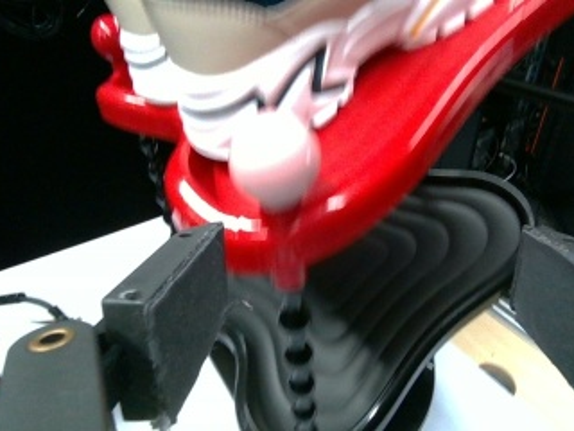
The pink ball at (277, 162) is roughly 3 cm across.
The pink ball at (277, 162) has a depth from the camera of 12 cm.
